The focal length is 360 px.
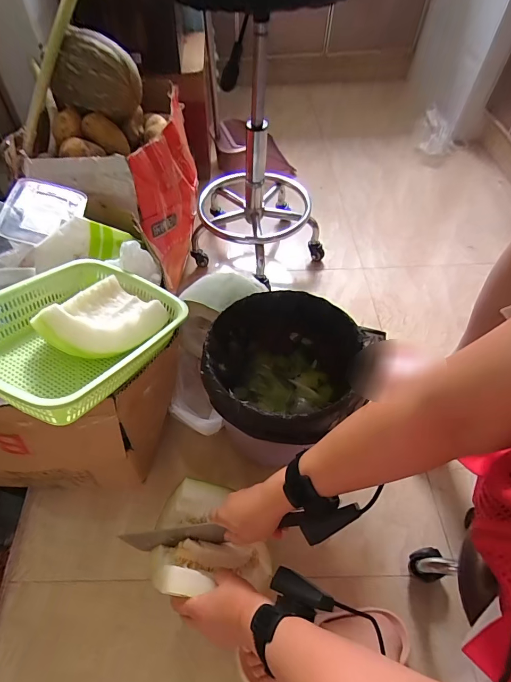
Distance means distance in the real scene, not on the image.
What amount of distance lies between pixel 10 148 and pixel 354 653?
1.014 m

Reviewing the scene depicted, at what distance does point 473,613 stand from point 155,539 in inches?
16.91

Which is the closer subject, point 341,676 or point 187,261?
point 341,676

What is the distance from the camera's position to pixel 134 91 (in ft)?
2.858

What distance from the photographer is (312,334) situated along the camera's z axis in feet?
2.317

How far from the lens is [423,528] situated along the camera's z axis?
0.658 m

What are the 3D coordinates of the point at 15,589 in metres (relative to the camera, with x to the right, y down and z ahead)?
(-0.426, 0.440, 0.535)

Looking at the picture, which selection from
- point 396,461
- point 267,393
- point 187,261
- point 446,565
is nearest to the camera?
point 396,461

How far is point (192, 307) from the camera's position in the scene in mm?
741

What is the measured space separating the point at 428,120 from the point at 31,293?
154.7 centimetres

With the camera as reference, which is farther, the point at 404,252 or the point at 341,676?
the point at 404,252

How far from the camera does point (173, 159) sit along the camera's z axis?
33.59 inches

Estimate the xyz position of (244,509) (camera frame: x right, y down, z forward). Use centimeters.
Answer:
(-1.5, 21.6, 42.6)

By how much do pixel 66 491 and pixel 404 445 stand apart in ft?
2.165

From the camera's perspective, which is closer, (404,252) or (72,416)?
(72,416)

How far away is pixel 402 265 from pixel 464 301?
210 mm

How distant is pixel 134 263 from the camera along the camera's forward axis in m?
0.612

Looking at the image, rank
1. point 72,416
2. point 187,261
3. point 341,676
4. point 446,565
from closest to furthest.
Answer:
1. point 341,676
2. point 72,416
3. point 446,565
4. point 187,261

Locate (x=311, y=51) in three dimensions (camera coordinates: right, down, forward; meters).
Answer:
(0.217, -1.187, 1.804)

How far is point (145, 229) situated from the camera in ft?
2.737

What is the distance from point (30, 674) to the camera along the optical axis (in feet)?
1.512

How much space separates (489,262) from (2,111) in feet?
4.412

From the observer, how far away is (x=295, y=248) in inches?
47.98
